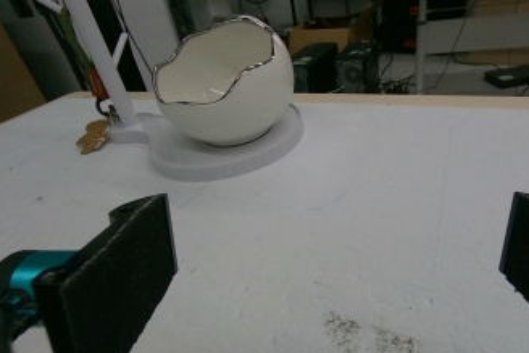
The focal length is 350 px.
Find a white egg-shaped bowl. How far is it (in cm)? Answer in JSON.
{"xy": [213, 63], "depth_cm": 37.7}
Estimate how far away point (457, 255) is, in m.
0.214
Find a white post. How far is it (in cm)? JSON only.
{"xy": [87, 29], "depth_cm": 37.0}
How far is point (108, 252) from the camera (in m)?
0.064
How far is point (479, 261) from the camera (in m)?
0.208
